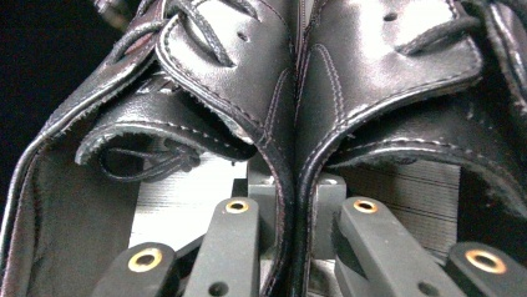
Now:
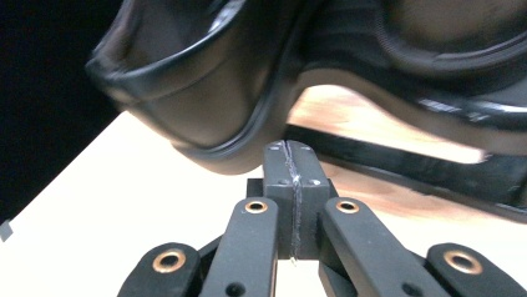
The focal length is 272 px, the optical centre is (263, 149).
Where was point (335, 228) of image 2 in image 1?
on the gripper
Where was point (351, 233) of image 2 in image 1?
on the gripper
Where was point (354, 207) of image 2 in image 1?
on the gripper
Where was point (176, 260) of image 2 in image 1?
on the gripper
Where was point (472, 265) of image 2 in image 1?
on the gripper
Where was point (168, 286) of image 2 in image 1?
on the gripper
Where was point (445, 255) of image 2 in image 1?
on the gripper
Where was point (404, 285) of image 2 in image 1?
on the gripper
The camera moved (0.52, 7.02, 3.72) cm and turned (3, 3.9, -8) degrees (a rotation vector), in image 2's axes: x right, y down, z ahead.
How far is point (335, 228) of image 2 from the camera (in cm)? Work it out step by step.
In image 1: it moves with the camera, so can't triangulate
Depth: about 6.7 cm
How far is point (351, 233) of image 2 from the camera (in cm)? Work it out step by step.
In image 1: it moves with the camera, so can't triangulate
Depth: about 6.3 cm
